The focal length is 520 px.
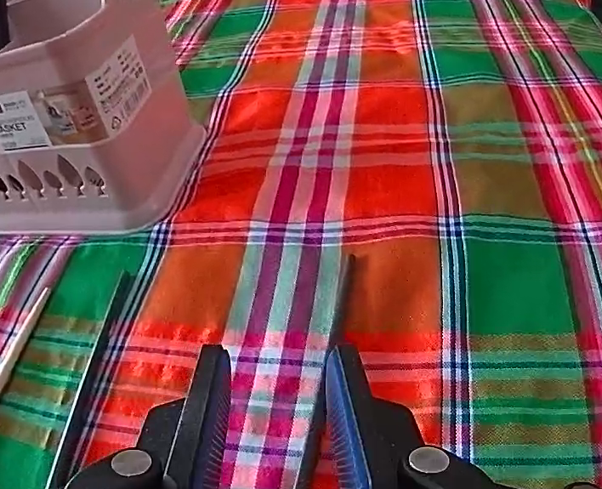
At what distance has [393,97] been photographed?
30.6 cm

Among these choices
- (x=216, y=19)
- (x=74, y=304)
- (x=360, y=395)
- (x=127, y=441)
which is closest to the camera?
(x=360, y=395)

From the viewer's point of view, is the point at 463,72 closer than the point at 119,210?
No

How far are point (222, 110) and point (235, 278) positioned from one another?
0.479ft

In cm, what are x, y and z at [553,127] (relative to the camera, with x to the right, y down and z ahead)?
(14.0, -6.3, 26.1)

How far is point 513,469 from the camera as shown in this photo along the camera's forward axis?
0.14m

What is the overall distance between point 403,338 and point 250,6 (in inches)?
15.47

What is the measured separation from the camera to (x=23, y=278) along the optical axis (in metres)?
0.24

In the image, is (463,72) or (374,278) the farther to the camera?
(463,72)

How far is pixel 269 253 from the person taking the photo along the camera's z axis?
229 mm

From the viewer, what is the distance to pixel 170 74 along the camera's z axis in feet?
0.90

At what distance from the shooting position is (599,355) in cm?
16.5

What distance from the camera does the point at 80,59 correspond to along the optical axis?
0.20 m

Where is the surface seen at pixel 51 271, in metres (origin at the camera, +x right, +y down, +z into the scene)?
(-0.127, 0.015, 0.247)

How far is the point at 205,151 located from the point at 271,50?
0.452 feet

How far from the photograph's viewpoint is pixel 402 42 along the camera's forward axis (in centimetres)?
36.5

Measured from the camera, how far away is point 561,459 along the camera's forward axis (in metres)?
0.14

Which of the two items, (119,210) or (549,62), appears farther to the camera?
(549,62)

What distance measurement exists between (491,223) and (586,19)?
281 mm

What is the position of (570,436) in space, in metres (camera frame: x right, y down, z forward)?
(0.089, 0.063, 0.148)

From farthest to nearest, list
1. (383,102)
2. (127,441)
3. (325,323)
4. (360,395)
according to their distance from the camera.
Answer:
(383,102)
(325,323)
(127,441)
(360,395)

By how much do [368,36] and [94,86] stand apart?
0.24 m

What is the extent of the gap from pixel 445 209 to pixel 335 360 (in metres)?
0.13
